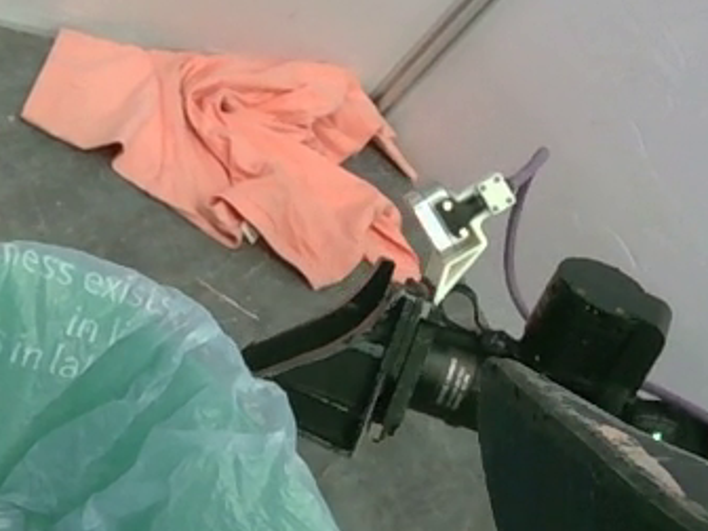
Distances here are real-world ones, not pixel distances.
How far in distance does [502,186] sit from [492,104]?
2.035 feet

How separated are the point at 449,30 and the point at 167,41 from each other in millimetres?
371

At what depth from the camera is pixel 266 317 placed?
2.736ft

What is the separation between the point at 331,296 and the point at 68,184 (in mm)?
287

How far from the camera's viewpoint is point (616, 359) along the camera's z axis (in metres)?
0.520

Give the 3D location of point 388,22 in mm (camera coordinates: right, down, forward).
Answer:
(38, -298, 1129)

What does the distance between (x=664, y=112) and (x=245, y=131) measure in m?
0.432

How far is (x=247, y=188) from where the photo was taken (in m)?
0.882

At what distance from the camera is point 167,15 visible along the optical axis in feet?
3.161

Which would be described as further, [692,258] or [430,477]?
[692,258]

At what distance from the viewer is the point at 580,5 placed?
1.061 meters

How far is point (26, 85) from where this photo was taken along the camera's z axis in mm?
809

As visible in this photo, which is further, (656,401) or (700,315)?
(700,315)

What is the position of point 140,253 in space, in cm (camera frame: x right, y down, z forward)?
(-18.7, -1.0, 77.7)

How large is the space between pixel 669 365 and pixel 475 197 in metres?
0.514

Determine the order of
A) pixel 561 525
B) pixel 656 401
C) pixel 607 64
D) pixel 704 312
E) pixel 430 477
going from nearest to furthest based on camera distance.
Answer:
pixel 561 525 < pixel 656 401 < pixel 430 477 < pixel 704 312 < pixel 607 64

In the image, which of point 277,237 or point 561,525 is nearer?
point 561,525

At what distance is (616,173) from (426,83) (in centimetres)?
29.5

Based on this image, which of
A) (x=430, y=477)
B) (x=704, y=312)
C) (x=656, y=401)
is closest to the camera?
(x=656, y=401)

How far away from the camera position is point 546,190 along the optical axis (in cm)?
107.4

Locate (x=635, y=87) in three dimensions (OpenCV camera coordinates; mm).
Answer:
(292, -189, 1012)

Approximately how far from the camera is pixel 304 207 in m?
0.937

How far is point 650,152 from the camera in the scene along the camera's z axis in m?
0.995
